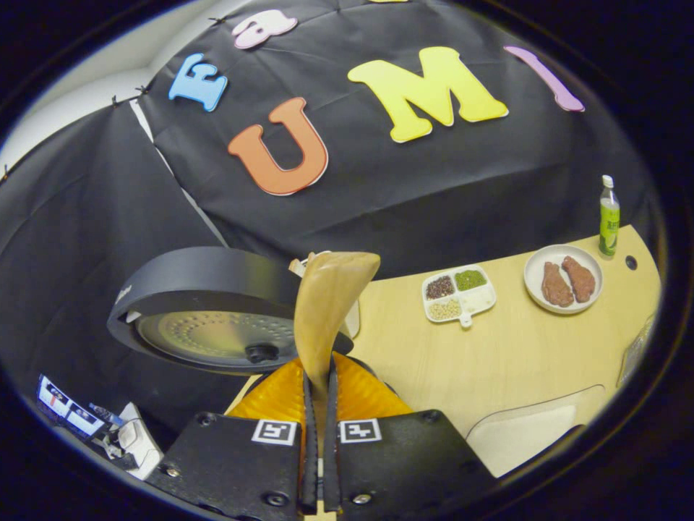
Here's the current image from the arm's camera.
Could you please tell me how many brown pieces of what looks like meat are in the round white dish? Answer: Two pieces
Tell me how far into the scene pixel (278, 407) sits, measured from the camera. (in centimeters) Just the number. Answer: 7.9
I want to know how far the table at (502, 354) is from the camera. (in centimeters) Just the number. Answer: 30.7
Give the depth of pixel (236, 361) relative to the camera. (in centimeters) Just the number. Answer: 24.5
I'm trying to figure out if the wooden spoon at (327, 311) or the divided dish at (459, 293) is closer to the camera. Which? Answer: wooden spoon
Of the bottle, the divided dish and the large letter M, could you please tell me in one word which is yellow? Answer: M
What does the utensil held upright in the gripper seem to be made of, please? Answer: Light brown wood
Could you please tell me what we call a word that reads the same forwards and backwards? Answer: A palindrome
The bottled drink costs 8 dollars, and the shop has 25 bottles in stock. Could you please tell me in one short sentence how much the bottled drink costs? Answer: The bottled drink costs 8 dollars.
